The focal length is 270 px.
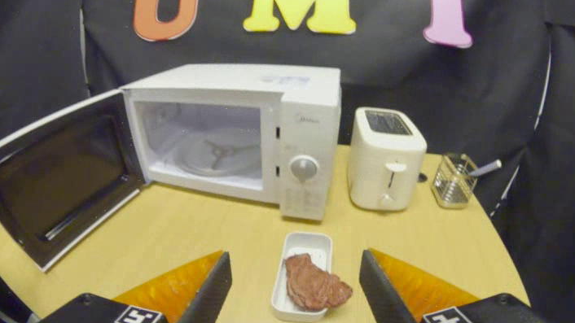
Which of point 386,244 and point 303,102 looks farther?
point 386,244

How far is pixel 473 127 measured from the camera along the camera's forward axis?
2.478ft

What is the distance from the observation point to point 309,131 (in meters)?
0.370

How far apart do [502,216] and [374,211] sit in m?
0.896

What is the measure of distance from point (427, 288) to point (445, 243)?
0.406 m

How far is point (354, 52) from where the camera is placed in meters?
0.751

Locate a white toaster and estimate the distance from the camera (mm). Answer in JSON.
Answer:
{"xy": [387, 168], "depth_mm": 446}

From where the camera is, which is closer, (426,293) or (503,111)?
(426,293)

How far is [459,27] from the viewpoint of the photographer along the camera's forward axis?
60.8cm

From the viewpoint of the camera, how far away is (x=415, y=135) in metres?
0.466

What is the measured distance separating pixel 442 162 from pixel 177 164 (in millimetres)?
615

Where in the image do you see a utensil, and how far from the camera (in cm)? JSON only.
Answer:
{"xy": [455, 179], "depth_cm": 46.6}

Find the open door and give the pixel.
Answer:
(58, 177)

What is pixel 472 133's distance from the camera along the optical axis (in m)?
0.765

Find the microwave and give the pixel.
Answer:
[246,128]

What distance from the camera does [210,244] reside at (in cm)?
41.6

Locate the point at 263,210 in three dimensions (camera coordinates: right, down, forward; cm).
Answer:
(-4.8, 11.1, 51.1)

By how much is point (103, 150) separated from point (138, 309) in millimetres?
463

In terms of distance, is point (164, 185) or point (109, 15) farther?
point (109, 15)

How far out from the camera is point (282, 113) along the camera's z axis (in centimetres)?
36.3

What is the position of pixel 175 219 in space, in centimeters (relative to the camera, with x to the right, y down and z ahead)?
(-21.9, 13.0, 46.5)
